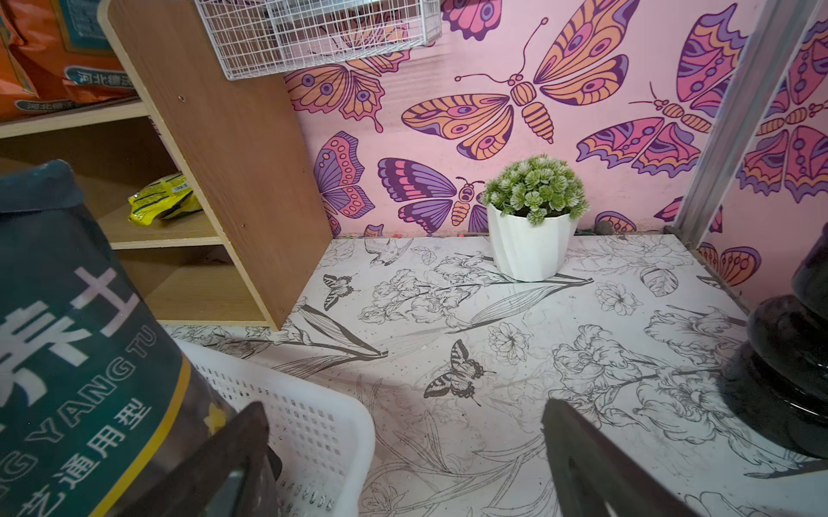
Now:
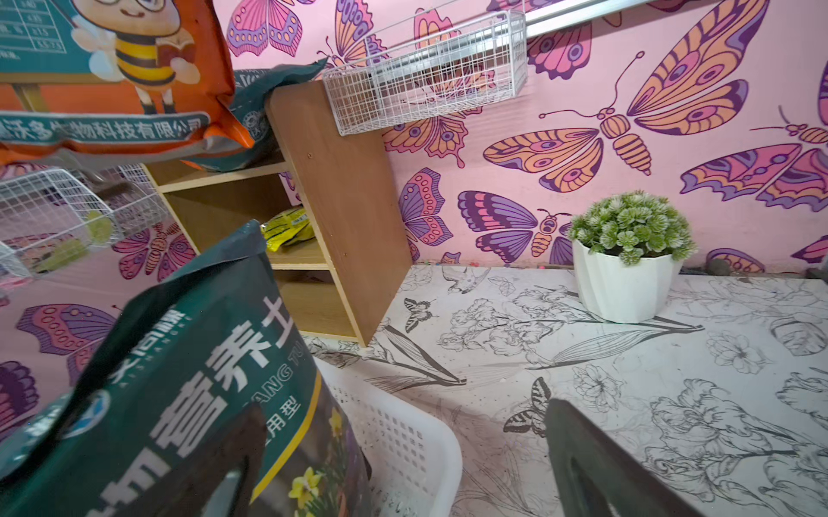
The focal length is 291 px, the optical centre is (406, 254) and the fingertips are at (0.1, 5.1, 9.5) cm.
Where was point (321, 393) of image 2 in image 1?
[190, 388]
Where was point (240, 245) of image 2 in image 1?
[25, 192]
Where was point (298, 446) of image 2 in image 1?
[149, 463]
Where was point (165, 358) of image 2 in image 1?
out of view
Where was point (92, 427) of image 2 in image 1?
out of view
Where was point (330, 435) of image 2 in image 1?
[206, 437]
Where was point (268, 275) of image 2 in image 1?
[91, 239]
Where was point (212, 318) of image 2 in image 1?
out of view
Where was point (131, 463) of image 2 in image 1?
out of view
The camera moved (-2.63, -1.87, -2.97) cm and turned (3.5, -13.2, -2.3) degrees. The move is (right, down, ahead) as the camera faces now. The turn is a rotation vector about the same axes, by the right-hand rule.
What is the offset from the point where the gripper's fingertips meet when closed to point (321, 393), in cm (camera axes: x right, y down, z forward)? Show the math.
Match in image 1: (190, 388)
Lens distortion: small
With the camera's turn undone = (190, 388) rotated by (-3.5, 13.2, 2.3) degrees = (271, 384)
Parallax in x = 271 - 321 = -50 px
Pixels from centre = 271 - 406 = -135 px
Depth = (focal length · move right - pixels from centre · move ahead) / parallax = (291 · (-2.63) - (-135) · (-2.97)) / (-50) = (-765.33 - 400.95) / (-50) = -1166.28 / (-50) = 23.3 cm
Right of the camera ≈ -6.9 cm
Down from the camera ≈ 10.5 cm
From the fingertips = (right, down, depth) - fingertips = (-6.9, 10.5, 23.3) - (0.1, 5.1, 9.5) = (-7.0, 5.4, 13.8) cm
Between the fingers? no
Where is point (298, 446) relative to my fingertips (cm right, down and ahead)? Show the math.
Match in image 1: (149, 463)
Lens distortion: small
With the camera's turn undone = (149, 463) rotated by (-3.5, 13.2, 2.3) degrees = (235, 447)
Parallax in x = 235 - 298 = -63 px
Pixels from centre = 235 - 406 = -171 px
Depth = (focal length · move right - pixels from centre · move ahead) / parallax = (291 · (-2.63) - (-171) · (-2.97)) / (-63) = (-765.33 - 507.87) / (-63) = -1273.2 / (-63) = 20.2 cm
Right of the camera ≈ -7.5 cm
Down from the camera ≈ 12.5 cm
From the fingertips = (right, down, depth) - fingertips = (-7.5, 12.5, 20.2) - (0.1, 5.1, 9.5) = (-7.6, 7.4, 10.7) cm
Between the fingers? no
